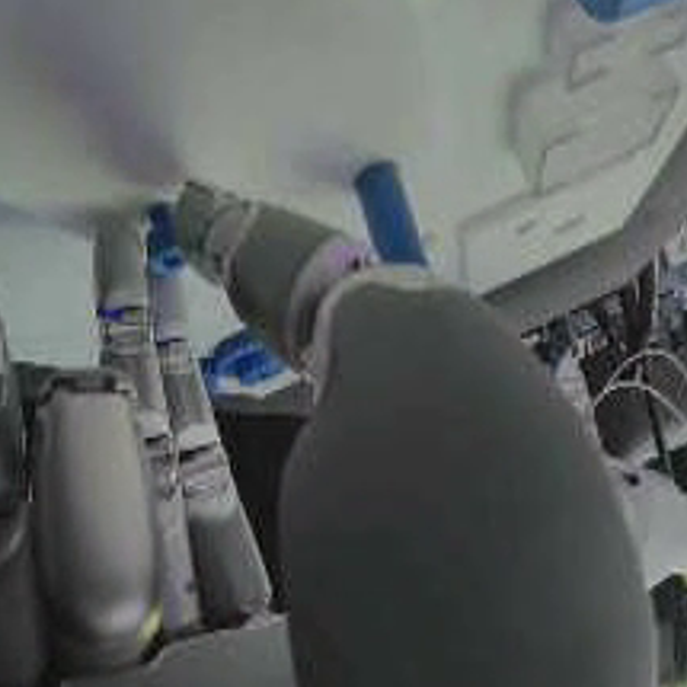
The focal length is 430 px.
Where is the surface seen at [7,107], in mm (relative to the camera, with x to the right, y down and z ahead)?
(-75, -45, 74)

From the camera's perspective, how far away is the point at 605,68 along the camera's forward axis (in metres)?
0.131

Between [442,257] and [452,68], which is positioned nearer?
[452,68]

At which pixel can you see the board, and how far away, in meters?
(164, 27), 0.080 meters

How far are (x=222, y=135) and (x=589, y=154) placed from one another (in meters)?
0.157

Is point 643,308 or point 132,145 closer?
point 132,145

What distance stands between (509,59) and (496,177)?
7.3 centimetres

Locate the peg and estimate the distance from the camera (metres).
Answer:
[391,206], 0.141 metres

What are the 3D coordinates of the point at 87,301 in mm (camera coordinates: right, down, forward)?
(-116, -16, 174)

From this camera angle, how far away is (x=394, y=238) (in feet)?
0.453

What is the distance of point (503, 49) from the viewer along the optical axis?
129 millimetres

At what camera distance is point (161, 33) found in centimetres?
8.1

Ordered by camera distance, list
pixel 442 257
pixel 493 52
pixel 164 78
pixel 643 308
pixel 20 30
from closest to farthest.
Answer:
pixel 20 30, pixel 164 78, pixel 493 52, pixel 442 257, pixel 643 308

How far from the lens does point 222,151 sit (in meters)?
0.121

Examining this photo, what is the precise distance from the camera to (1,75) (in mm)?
67

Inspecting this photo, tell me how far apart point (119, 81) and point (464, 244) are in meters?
0.209

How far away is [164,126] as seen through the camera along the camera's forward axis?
0.340 ft

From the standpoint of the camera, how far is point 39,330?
0.575 ft

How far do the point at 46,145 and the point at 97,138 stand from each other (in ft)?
0.044
